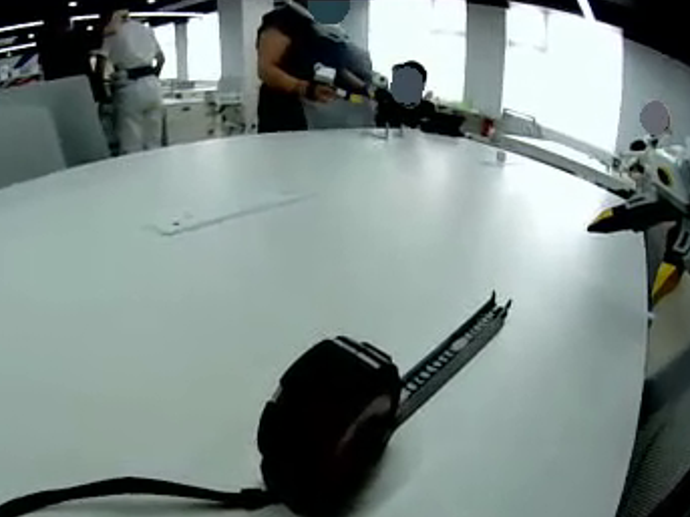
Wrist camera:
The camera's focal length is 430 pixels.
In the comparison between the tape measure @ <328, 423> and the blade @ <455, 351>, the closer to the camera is the tape measure.
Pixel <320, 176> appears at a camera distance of 92.9 cm.
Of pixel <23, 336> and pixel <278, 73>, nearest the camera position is pixel <23, 336>.
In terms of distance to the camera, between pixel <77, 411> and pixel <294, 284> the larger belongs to pixel <294, 284>.
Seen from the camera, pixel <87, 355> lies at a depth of 30.2 cm.
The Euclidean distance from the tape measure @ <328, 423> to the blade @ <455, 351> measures 20.3 cm.
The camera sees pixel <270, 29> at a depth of 158.8 cm.
